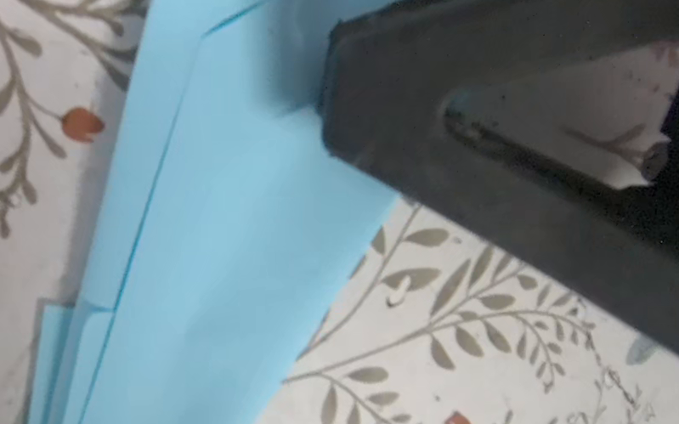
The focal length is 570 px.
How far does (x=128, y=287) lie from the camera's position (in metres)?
0.09

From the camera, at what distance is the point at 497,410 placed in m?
0.14

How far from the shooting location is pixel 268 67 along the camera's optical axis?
99mm

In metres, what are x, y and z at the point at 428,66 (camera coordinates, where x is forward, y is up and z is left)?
(0.087, 0.018, -0.010)

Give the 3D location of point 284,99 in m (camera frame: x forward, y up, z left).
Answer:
(0.101, 0.018, 0.010)

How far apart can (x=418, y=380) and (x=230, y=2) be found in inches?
3.10

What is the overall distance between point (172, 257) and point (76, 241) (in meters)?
0.02

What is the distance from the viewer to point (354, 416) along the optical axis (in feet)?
0.39

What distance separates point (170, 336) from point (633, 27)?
0.07 m

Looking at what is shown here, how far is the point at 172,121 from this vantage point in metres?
0.09

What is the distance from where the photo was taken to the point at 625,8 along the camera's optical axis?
0.08 metres

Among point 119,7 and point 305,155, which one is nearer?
point 119,7

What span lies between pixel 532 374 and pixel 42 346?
11.0 cm

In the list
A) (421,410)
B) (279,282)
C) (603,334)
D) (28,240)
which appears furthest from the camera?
(603,334)

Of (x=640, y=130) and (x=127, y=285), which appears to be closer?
(x=127, y=285)

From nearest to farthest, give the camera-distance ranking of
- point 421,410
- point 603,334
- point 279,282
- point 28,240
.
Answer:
point 28,240
point 279,282
point 421,410
point 603,334

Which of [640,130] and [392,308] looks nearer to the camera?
[392,308]

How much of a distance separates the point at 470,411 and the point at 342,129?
75 mm

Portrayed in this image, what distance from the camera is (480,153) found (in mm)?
90

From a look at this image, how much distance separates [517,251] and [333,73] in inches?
1.34

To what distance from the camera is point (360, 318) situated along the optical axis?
118mm

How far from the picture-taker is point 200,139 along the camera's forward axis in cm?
9.2

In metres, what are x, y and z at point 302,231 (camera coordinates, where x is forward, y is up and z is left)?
(0.106, -0.003, 0.007)
